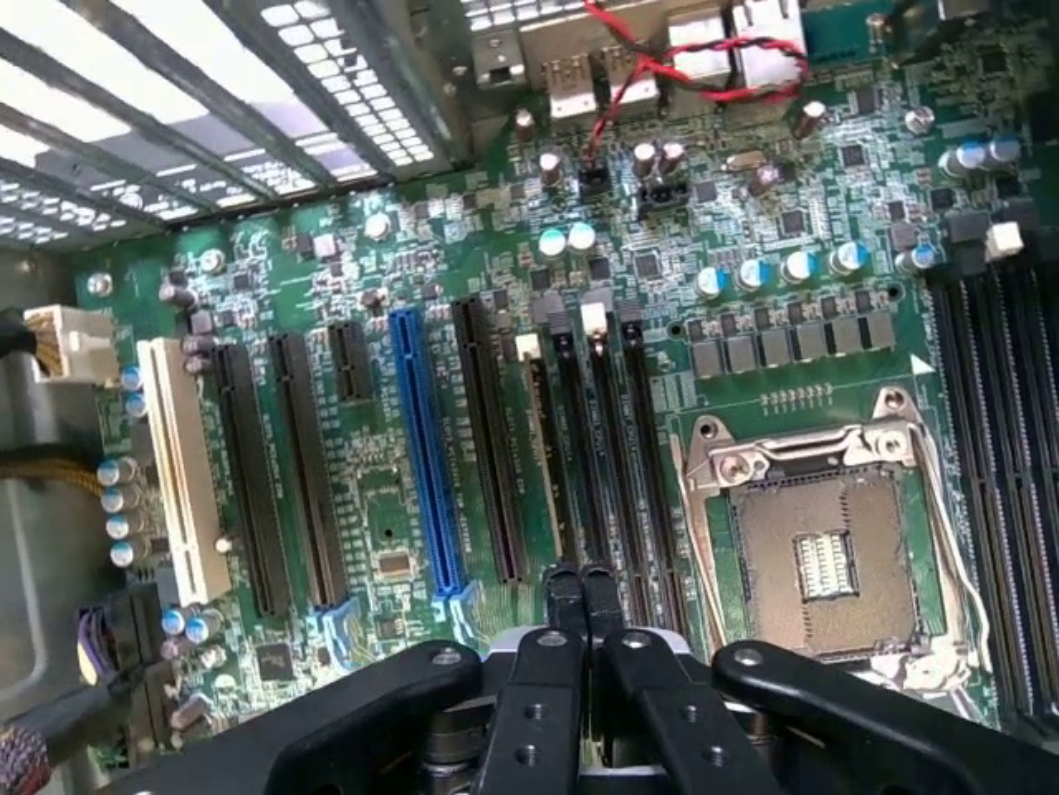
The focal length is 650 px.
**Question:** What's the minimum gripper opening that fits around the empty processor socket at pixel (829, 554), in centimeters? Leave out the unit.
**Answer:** 4.7

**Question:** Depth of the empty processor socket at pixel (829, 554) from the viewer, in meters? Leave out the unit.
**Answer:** 0.198

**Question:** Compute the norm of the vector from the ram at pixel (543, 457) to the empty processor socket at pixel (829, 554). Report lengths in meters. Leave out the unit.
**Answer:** 0.093

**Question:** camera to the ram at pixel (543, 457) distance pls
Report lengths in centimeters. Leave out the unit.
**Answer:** 20.5

